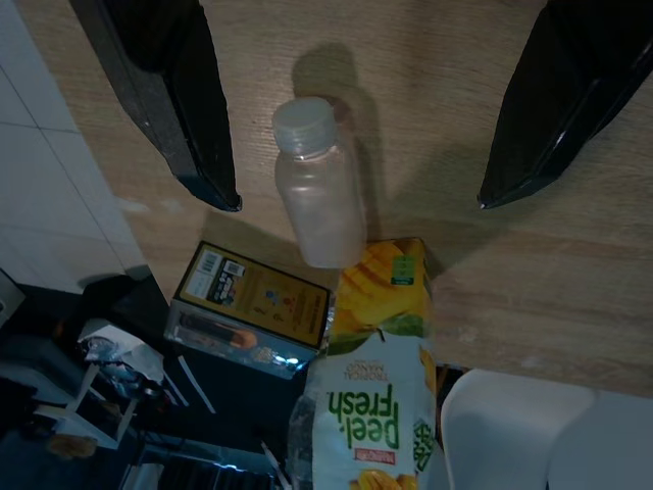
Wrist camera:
Q: Can you tell if the flat yellow box at (253, 306) is more than 0.74 meters away from the camera? Yes or no?
A: no
Q: Is point (294, 148) or point (139, 185) the nearer one?
A: point (294, 148)
Q: Figure out whether point (165, 217) or point (382, 174) is nearer the camera.
A: point (382, 174)
Q: What's the depth to point (377, 30)?
A: 0.226 meters
Q: Along the viewing direction, how far away is point (113, 152)?
A: 0.333 meters
